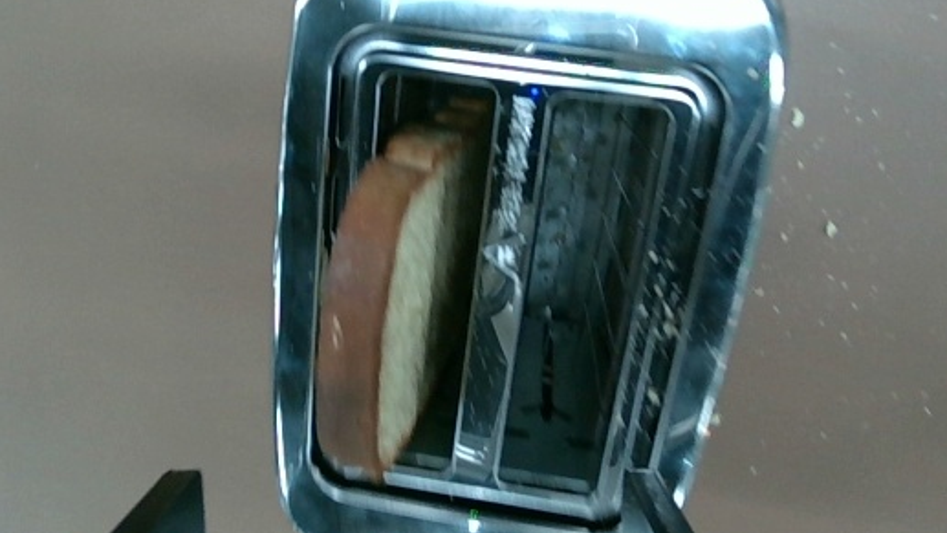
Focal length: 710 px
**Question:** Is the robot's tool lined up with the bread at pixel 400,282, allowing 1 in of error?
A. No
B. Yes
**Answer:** A. No

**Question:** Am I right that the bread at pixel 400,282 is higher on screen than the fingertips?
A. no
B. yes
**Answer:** B. yes

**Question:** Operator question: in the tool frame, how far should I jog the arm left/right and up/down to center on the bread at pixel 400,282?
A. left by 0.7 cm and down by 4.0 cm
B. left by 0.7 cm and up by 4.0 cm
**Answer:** B. left by 0.7 cm and up by 4.0 cm

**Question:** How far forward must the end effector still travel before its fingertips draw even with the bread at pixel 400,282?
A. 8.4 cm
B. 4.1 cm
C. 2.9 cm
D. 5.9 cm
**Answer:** B. 4.1 cm

